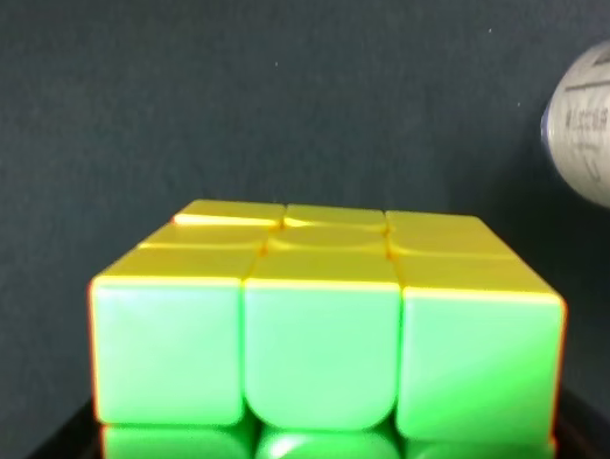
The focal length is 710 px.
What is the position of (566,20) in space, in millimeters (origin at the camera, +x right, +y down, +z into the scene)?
(104, -83, 289)

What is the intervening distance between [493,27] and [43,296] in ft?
0.734

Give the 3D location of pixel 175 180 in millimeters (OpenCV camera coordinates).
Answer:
(-56, -21, 306)

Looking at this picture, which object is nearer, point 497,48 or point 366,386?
point 366,386

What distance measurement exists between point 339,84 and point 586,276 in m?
0.130

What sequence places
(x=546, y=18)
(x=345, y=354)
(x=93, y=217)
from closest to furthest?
(x=345, y=354), (x=546, y=18), (x=93, y=217)

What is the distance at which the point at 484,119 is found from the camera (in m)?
0.295

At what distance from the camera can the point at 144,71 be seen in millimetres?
300

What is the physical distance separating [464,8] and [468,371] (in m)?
0.236

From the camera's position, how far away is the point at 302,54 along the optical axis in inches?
11.65

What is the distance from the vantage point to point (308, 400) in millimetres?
85

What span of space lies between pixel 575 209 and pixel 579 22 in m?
0.075

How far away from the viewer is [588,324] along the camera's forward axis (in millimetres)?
305

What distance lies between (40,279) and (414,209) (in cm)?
16.8

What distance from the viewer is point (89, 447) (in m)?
0.084

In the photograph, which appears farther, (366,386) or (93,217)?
(93,217)

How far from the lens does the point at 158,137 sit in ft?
0.996

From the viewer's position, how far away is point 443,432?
0.086 m

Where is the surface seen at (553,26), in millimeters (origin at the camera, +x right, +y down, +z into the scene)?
(99, -81, 289)

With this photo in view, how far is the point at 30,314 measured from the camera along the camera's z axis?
0.317m

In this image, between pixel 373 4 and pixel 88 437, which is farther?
pixel 373 4

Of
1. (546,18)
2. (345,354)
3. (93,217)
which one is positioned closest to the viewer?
(345,354)

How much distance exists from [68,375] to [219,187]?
111 millimetres
